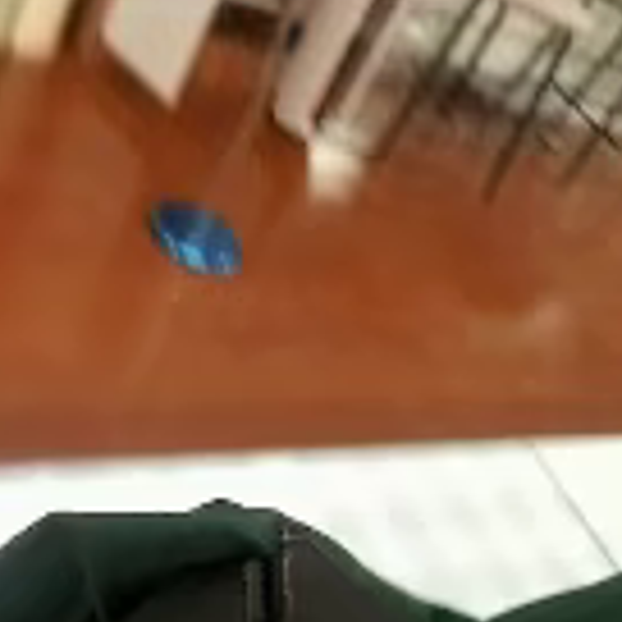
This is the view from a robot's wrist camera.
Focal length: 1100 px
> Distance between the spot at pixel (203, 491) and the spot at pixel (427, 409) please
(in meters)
Approximately 0.341 m.
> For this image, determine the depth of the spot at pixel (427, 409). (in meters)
I'd estimate 1.175 m.
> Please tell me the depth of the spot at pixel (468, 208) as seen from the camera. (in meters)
Maybe 1.652 m.
